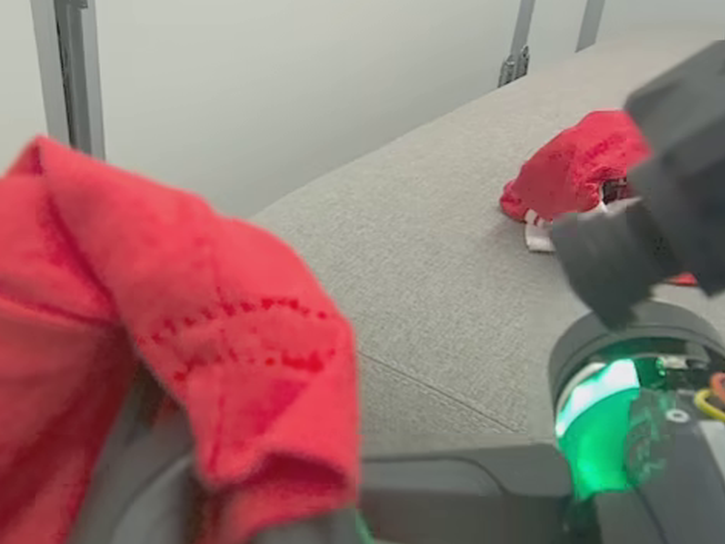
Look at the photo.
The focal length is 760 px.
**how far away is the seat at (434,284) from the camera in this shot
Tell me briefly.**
Roughly 20.7 inches from the viewpoint.

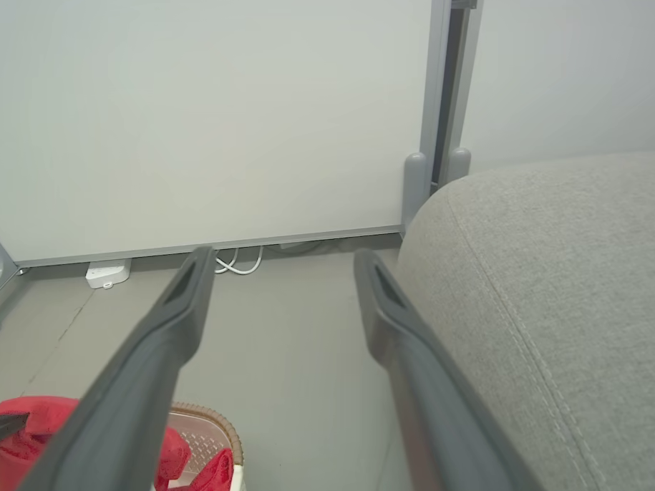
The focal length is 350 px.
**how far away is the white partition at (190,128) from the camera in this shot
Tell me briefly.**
Roughly 23.7 inches from the viewpoint.

